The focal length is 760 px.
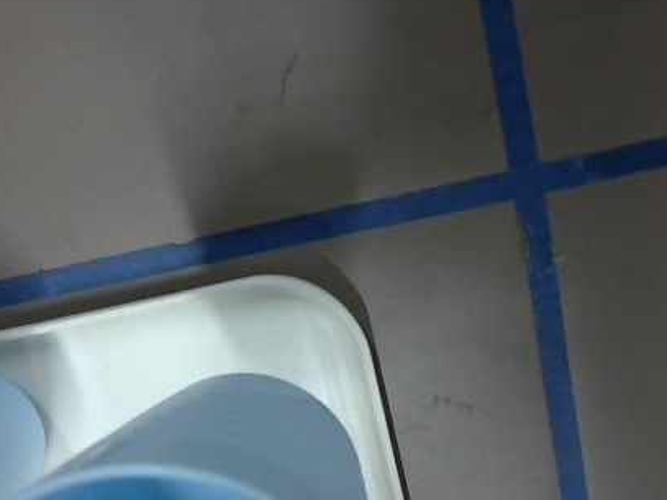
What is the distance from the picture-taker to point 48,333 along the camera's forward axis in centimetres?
27.1

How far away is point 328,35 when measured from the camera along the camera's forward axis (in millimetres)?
246

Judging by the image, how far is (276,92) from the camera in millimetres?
251

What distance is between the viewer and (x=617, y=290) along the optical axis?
26.6 centimetres

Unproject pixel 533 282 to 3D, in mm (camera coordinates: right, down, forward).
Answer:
(69, 12, 266)

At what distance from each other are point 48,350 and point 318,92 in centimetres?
13.4

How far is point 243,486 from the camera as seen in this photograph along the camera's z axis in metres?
0.13

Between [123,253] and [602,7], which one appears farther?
[123,253]

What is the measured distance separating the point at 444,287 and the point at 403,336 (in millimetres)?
23

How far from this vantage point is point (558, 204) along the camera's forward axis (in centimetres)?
25.9

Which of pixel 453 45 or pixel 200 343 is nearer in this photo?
pixel 453 45

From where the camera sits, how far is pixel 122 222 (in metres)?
0.26

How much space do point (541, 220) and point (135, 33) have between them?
147 millimetres

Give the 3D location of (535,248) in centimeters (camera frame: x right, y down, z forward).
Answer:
(6.9, 0.0, 26.3)

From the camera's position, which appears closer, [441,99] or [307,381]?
[441,99]

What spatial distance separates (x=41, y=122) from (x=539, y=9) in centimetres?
16.5

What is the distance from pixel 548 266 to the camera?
0.27 metres

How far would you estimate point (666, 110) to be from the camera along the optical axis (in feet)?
0.82

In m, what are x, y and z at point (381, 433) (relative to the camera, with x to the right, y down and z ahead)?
(0.017, 0.067, 0.274)

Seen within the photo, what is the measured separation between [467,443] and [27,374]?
0.543ft

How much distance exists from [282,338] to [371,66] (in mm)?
97
